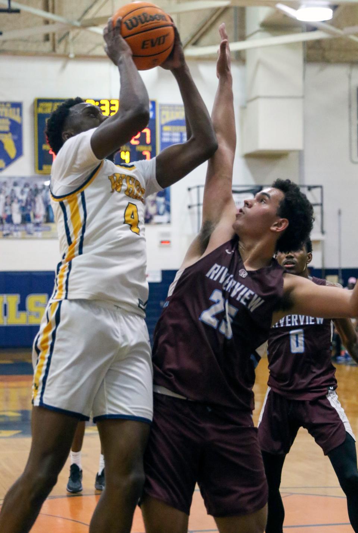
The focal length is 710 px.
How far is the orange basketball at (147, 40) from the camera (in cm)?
276.2
